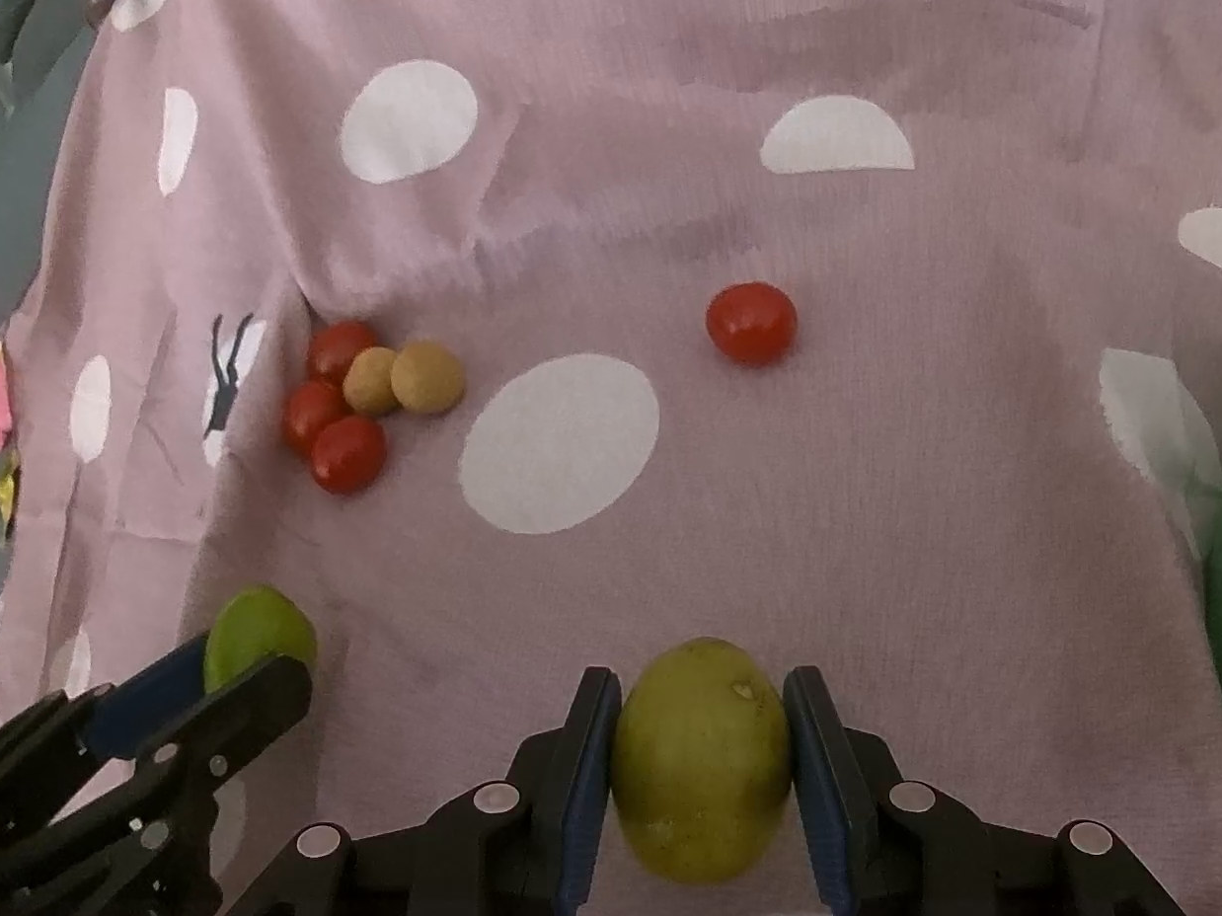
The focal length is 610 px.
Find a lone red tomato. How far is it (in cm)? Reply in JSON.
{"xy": [750, 322], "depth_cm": 17.7}
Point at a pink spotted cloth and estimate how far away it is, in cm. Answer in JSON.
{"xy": [804, 493], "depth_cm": 16.6}
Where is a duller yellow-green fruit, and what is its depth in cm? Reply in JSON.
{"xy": [703, 759], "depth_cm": 9.4}
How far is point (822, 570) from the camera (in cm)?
15.4
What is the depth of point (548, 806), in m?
0.077
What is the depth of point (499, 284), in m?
0.214
